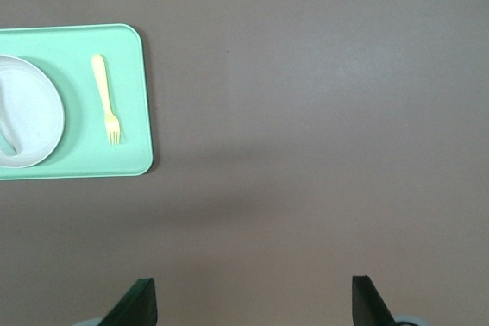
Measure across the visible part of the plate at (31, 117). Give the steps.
Actual span ≈ 18.3 cm
Edges: (31, 63), (31, 166)
Span in pixels = 166 - 63 = 103 px
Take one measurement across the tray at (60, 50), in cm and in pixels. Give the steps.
Actual span ≈ 26.7 cm
Edges: (70, 27), (75, 177)
Span in pixels = sqrt((75 - 70)^2 + (177 - 27)^2) = 150 px
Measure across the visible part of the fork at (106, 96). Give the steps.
Actual span ≈ 15.9 cm
Edges: (97, 54), (116, 143)
Span in pixels = sqrt((116 - 97)^2 + (143 - 54)^2) = 91 px
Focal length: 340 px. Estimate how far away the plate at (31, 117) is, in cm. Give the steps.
Depth = focal length * actual span / span in pixels = 340 * 18.3 / 103 = 60.4 cm
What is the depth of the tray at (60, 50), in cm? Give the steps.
Depth = focal length * actual span / span in pixels = 340 * 26.7 / 150 = 60.5 cm
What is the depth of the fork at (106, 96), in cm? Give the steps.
Depth = focal length * actual span / span in pixels = 340 * 15.9 / 91 = 59.4 cm
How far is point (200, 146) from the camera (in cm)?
60.8
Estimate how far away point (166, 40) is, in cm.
57.8
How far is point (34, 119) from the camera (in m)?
0.600
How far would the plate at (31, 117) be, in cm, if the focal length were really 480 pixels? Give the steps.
Depth = focal length * actual span / span in pixels = 480 * 18.3 / 103 = 85.3 cm
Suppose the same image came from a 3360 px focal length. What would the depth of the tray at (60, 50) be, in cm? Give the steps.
Depth = focal length * actual span / span in pixels = 3360 * 26.7 / 150 = 598.1 cm
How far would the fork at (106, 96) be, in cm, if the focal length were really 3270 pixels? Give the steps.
Depth = focal length * actual span / span in pixels = 3270 * 15.9 / 91 = 571.4 cm
